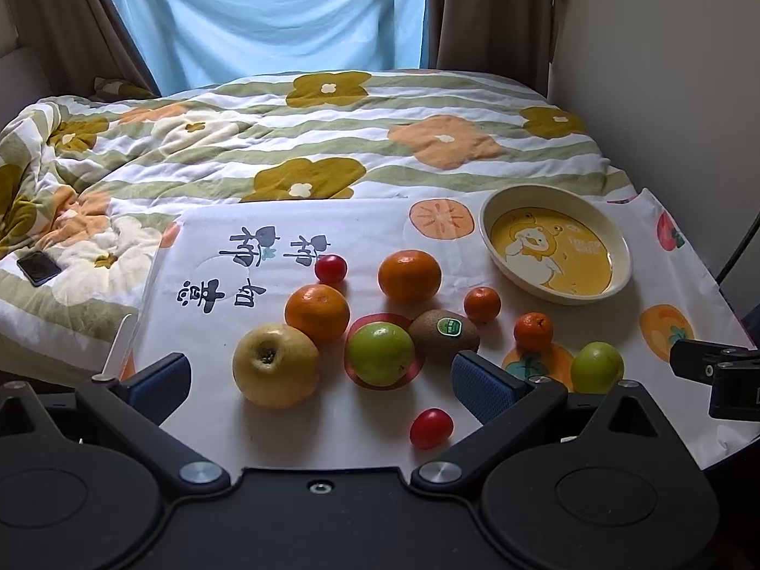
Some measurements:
the yellow apple @ (274, 363) span across:
6.8 centimeters
gripper opening for the green apple @ (380, 351):
5.3 centimeters
the green apple @ (380, 351) / the flowered quilt @ (84, 182) distance:
101.9 centimeters
closer one (the green apple @ (380, 351), the phone @ (38, 265)):
The green apple
